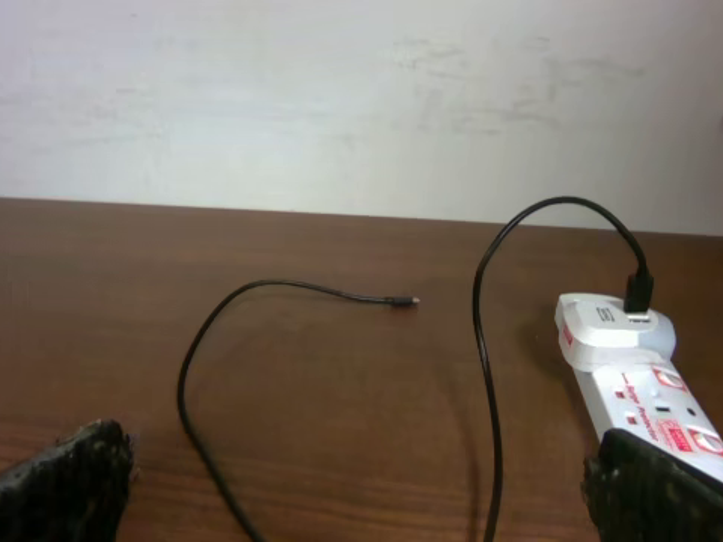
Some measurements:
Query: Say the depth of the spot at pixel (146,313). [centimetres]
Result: 44.0 centimetres
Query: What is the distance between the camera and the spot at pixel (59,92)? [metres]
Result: 0.603 metres
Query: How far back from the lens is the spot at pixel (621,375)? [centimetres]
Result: 33.3 centimetres
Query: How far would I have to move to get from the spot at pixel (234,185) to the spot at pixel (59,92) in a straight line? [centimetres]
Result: 23.9 centimetres
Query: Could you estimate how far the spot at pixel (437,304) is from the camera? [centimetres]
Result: 45.7 centimetres
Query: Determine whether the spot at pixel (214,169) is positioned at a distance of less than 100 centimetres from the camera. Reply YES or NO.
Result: YES
